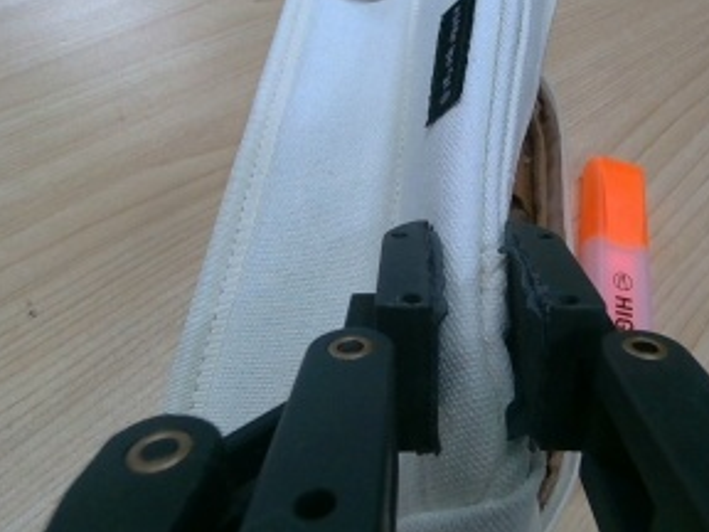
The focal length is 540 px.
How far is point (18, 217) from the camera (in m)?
0.173
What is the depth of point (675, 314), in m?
0.199
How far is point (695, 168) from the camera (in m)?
0.236
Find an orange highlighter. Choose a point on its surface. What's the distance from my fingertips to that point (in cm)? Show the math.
Where the fingertips would meet: pixel (481, 285), depth ≈ 11.2 cm
Orange highlighter: pixel (611, 210), depth ≈ 20.1 cm
Forward = object depth − fingertip depth = 20.1 − 11.2 = 8.9 cm
Right of the fingertips ≈ 5.7 cm
Down from the fingertips ≈ -2.7 cm
Total distance = √(forward² + right² + down²) = √(8.9² + 5.7² + (-2.7)²) = 10.9 cm
